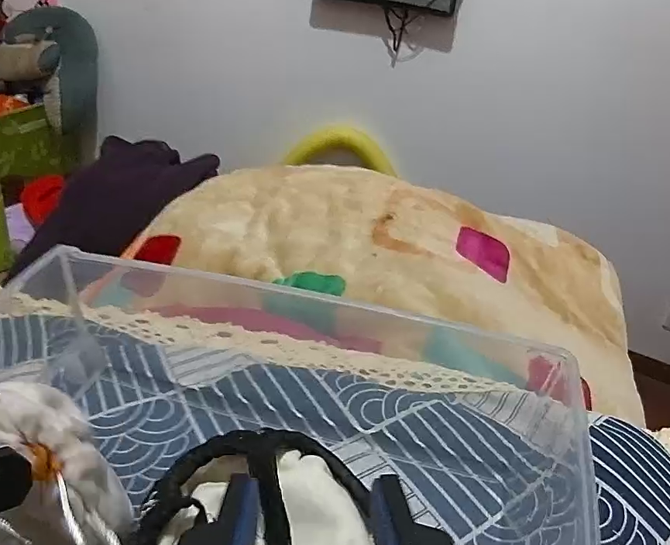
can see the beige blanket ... True
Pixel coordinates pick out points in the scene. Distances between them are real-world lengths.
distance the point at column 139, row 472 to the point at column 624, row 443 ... 25 cm
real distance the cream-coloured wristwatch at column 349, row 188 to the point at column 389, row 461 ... Not in the image
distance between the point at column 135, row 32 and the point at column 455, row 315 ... 149 cm
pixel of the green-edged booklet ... Not found
